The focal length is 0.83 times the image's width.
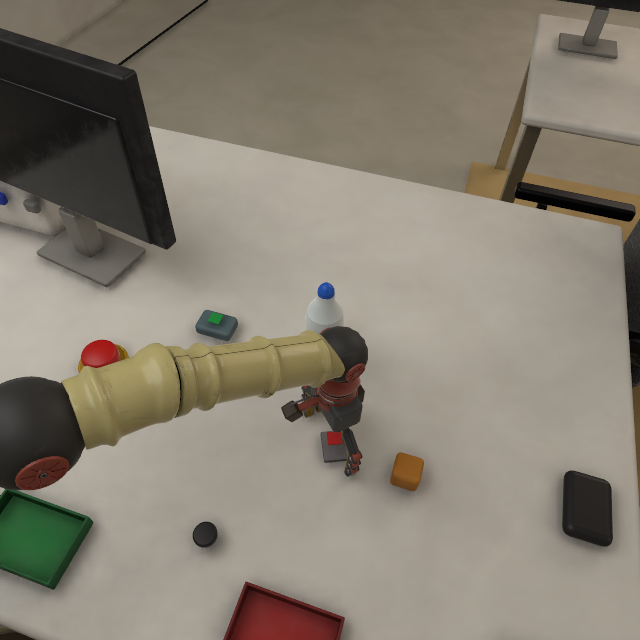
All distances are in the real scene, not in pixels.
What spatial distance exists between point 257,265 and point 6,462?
863mm

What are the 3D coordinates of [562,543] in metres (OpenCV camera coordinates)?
(0.407, 0.375, 0.898)

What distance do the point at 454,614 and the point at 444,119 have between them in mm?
2907

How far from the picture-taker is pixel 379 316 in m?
1.203

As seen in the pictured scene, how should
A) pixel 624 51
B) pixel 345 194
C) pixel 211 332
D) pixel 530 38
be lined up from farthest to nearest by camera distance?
pixel 530 38 > pixel 624 51 > pixel 345 194 > pixel 211 332

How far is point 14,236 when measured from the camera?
133.6 centimetres

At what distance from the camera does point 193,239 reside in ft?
4.421

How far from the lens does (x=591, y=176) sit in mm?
2843

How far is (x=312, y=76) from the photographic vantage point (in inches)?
136.08

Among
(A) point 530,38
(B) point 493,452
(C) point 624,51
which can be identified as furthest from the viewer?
(A) point 530,38

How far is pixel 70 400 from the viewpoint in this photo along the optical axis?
525 mm

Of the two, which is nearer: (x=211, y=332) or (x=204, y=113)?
(x=211, y=332)

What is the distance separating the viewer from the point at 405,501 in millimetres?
936

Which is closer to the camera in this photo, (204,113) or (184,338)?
(184,338)

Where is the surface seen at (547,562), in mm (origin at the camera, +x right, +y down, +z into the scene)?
(373, 398, 878)

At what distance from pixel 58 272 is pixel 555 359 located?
1.142 m

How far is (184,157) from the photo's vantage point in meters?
1.570

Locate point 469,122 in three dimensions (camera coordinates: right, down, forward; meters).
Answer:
(0.880, -1.163, 3.153)

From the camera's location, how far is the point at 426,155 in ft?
9.595

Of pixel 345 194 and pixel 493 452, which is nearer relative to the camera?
pixel 493 452

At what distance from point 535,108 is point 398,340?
1.139 meters

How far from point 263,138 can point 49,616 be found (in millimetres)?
2623

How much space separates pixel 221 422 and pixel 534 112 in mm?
1481
